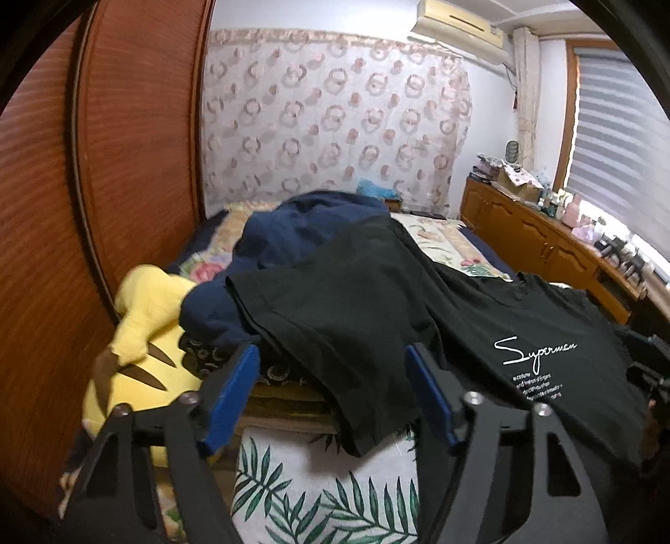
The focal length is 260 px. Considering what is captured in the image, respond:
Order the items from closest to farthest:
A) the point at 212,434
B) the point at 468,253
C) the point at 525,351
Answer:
the point at 212,434
the point at 525,351
the point at 468,253

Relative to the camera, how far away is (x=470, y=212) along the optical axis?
6.744ft

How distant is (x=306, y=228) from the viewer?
273 mm

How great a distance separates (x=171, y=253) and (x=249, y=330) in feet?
2.97

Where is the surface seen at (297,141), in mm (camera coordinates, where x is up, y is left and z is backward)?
(1060, 267, -1770)

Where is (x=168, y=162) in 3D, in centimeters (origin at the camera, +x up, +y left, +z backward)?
(43.2, 60.7, -74.3)

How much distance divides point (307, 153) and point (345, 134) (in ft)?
1.08

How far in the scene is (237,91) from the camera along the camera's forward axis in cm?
147.2

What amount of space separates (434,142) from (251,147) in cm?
147.9

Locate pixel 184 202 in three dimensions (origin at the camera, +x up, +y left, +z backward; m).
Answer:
(0.328, 0.632, -0.941)

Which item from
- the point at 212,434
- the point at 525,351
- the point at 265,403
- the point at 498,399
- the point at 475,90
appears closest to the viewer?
the point at 212,434

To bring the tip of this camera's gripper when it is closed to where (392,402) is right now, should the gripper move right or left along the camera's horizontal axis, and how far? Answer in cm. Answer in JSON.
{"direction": "right", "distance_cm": 4.3}

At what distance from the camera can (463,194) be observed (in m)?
2.12

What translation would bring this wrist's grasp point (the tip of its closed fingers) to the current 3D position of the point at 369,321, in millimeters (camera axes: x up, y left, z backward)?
(5, -26, -48)

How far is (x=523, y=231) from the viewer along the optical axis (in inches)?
55.30

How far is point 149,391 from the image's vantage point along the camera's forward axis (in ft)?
0.85

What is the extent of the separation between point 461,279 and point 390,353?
24.7cm

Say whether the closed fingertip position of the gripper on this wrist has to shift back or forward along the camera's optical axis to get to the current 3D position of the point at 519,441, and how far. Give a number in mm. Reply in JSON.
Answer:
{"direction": "back", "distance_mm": 77}

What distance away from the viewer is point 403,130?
177.8cm

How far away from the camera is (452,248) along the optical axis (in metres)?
1.18

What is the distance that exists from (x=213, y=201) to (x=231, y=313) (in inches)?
82.97

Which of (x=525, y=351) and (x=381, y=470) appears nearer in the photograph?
(x=381, y=470)

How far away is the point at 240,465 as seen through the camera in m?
0.15

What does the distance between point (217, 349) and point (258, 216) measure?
13.4 centimetres

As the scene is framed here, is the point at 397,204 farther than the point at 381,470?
Yes

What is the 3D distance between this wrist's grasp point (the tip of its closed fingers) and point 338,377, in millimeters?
41

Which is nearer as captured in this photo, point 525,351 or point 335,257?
point 335,257
